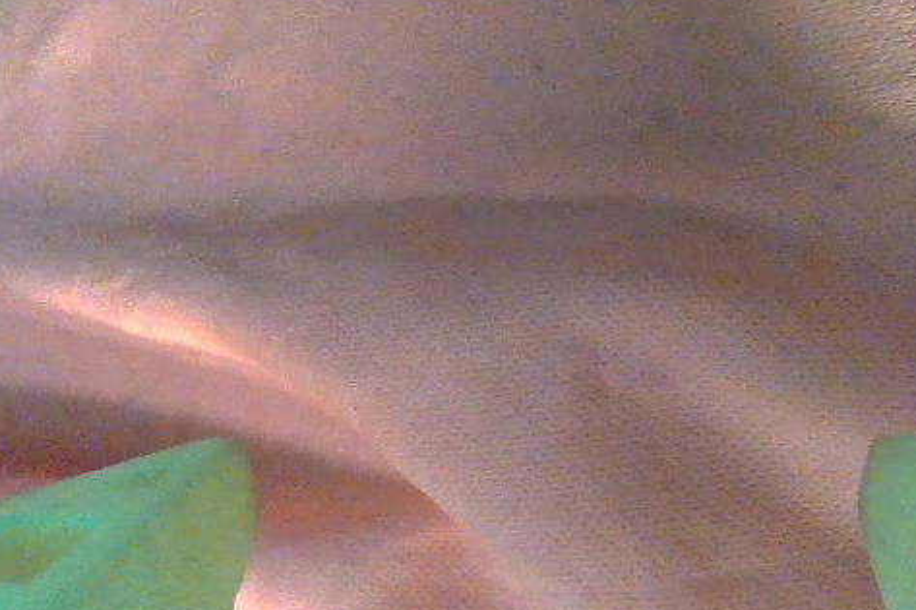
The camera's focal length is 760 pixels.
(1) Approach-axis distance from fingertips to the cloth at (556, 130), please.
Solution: About 2.5in, forward only.
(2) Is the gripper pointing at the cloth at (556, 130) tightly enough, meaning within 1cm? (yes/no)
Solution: no
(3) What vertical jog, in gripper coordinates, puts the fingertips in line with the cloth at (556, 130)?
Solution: It's 0.8in up.
